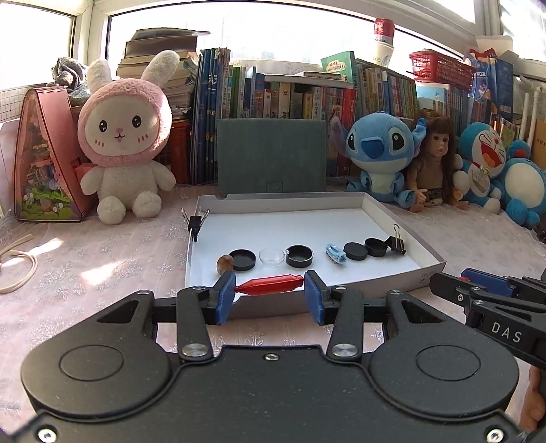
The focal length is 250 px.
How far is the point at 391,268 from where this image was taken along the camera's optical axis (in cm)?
30.3

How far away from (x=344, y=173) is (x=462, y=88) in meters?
0.502

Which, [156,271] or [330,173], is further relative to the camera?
[330,173]

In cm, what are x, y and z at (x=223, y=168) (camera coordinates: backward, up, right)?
(-46.5, 8.7, -9.0)

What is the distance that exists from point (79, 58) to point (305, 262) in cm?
82.3

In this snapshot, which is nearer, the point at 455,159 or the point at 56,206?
the point at 56,206

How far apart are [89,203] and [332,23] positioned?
82.1cm

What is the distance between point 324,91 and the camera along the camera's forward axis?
20.56 inches

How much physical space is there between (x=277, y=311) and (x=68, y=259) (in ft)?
0.941

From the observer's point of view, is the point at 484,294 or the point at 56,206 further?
the point at 56,206

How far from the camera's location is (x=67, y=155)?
0.332m

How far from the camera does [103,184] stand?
0.358 m

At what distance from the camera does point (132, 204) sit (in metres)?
0.386

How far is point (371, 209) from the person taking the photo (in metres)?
0.433

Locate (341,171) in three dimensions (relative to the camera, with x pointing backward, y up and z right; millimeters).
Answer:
(-592, 104, 167)

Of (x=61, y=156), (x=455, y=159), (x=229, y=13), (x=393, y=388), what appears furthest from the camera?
(x=229, y=13)

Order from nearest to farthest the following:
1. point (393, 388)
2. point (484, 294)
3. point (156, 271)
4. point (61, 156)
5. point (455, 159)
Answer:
point (393, 388) → point (484, 294) → point (156, 271) → point (61, 156) → point (455, 159)

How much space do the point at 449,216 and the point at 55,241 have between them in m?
0.750

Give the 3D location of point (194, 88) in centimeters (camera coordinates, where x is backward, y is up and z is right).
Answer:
(-45.2, 25.4, -15.5)

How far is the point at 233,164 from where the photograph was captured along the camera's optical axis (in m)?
0.467

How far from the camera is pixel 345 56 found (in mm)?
508

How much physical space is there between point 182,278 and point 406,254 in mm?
304

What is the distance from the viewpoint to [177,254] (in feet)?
1.003
